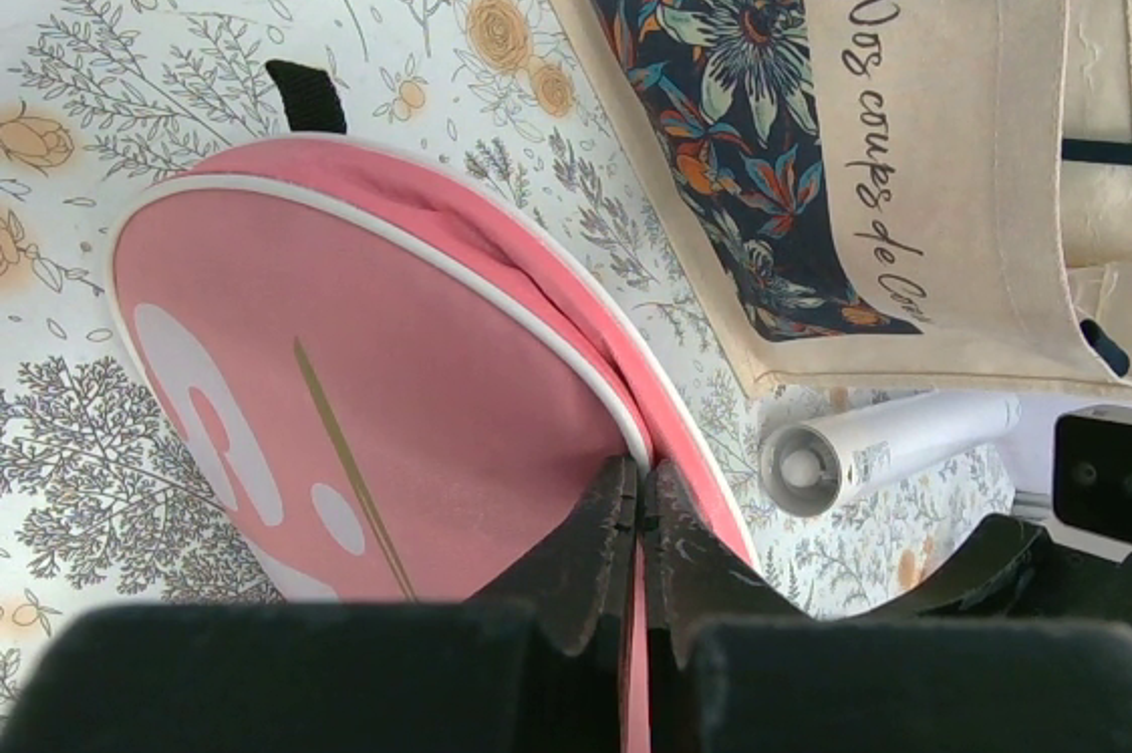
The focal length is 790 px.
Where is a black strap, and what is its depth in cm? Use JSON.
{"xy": [311, 101], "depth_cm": 31.2}
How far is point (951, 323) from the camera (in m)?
0.367
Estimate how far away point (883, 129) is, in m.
0.329
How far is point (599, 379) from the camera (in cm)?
13.8
